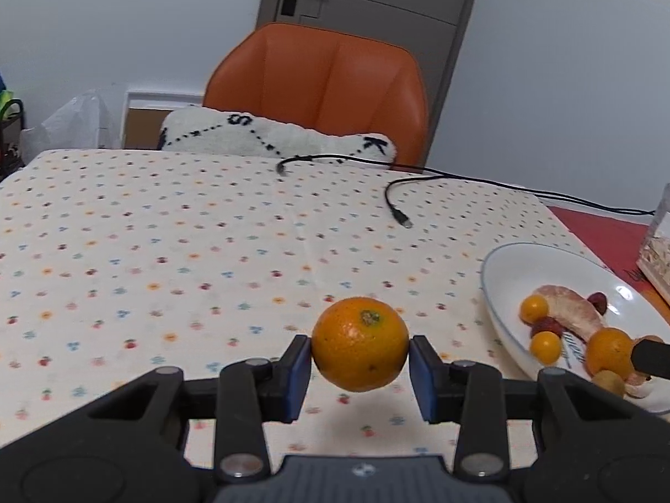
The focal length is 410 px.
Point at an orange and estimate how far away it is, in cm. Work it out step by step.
Pixel: (359, 338)
Opposite edges: (360, 297), (360, 391)
Apparent size = 391 - 297 = 94 px
Actual size ≈ 3.4 cm
Distance from the camera = focal length × actual size / apparent size = 410 × 3.4 / 94 = 14.8 cm
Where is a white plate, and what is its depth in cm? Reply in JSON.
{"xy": [515, 268], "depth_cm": 34.7}
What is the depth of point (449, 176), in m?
0.60
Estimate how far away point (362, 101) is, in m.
0.85
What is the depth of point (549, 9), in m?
1.14
